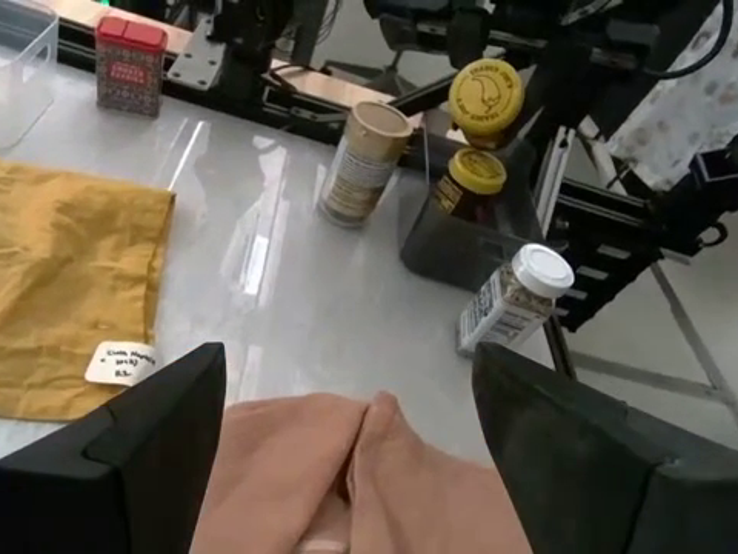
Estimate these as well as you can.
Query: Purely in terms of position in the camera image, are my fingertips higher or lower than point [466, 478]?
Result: The fingertips are higher in the camera image.
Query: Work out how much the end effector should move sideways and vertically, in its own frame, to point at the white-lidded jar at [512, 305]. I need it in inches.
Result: Move 6 inches right and 4 inches down.
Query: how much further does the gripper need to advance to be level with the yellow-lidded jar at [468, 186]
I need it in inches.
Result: Estimated 13 inches.
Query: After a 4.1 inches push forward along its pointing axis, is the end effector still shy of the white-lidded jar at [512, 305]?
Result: yes
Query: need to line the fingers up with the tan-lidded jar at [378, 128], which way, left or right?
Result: Going by the photo, right.
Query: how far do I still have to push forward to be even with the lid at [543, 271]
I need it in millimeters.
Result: Still 251 millimeters.
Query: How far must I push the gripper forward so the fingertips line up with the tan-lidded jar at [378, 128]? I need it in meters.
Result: The tan-lidded jar at [378, 128]: 0.36 meters.
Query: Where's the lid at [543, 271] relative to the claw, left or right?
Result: Hmm, right.
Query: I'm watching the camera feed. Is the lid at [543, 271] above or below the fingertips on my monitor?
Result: The lid at [543, 271] appears above the fingertips in the 2D image.
